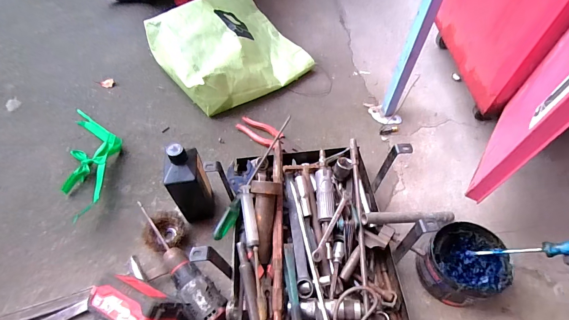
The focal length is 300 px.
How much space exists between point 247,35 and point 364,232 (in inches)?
22.52

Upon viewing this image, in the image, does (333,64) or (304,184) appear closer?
(304,184)

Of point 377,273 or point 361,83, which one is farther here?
point 361,83

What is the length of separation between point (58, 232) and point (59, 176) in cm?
12.4

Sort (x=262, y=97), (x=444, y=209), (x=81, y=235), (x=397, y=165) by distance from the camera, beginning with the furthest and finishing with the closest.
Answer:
(x=262, y=97) > (x=397, y=165) > (x=444, y=209) > (x=81, y=235)

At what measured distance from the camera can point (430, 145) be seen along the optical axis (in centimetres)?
69.8

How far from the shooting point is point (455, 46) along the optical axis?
70.0cm

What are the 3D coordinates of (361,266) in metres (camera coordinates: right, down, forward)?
(0.127, 0.174, 0.493)

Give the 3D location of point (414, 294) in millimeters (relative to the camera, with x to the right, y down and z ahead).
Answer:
(227, 236, 527)

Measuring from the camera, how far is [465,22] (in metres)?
0.653

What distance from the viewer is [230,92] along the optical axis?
704mm

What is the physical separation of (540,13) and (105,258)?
2.739ft

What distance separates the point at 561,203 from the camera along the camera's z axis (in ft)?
2.012

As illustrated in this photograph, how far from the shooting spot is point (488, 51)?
0.595 metres

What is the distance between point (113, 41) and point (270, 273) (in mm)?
760

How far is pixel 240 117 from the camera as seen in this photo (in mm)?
740

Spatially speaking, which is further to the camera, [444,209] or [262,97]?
[262,97]

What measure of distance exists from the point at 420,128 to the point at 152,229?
62.4 centimetres

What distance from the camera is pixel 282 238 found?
51.6 cm

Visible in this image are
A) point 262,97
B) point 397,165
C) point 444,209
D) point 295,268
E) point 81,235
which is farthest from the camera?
point 262,97

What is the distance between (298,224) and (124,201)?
360mm

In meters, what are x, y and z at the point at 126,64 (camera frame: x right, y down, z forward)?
(-0.415, -0.252, 0.790)

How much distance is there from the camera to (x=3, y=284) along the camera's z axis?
517 mm
